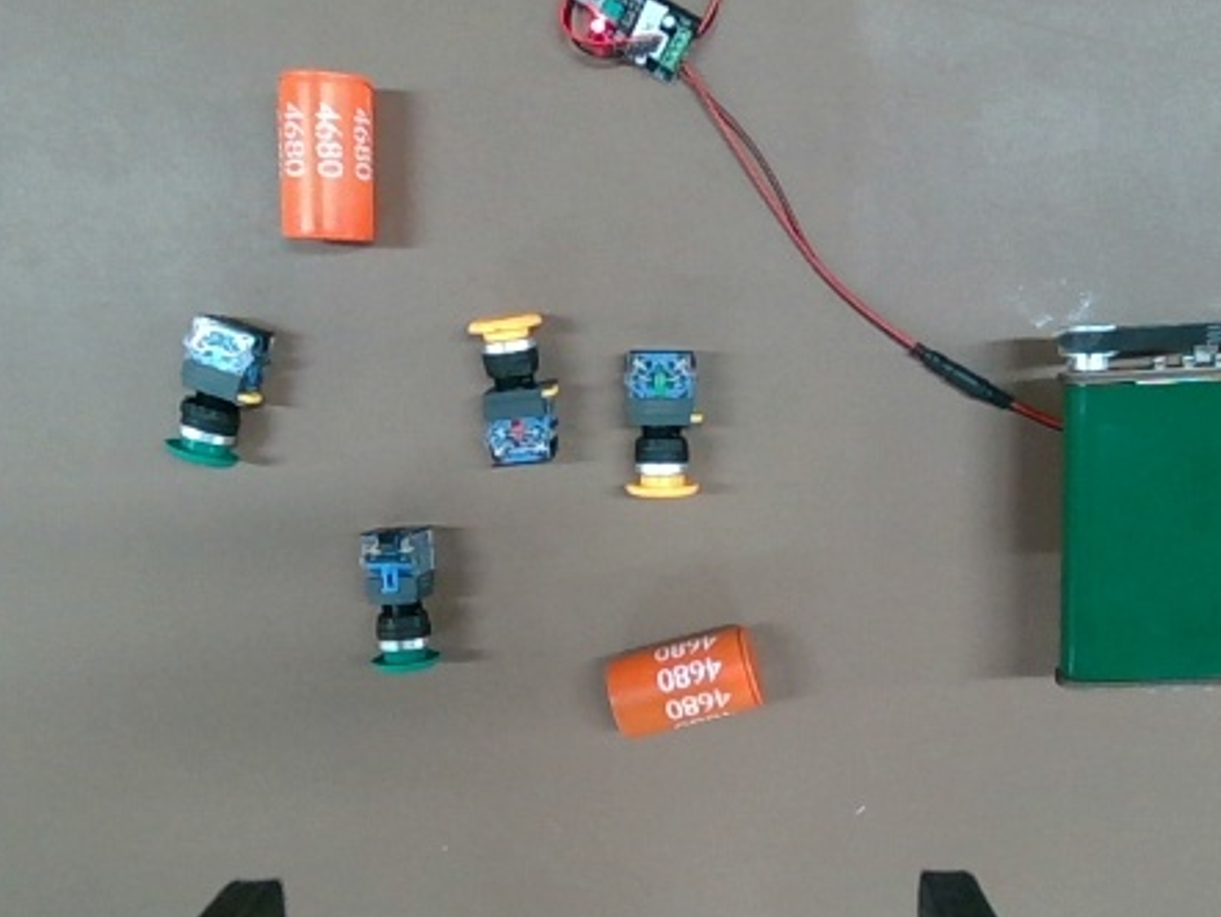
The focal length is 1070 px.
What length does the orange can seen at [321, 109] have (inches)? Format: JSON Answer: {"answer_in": 3.1}
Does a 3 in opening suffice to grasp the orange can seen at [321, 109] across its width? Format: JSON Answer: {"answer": true}
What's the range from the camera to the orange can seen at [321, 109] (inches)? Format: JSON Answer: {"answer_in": 20.7}
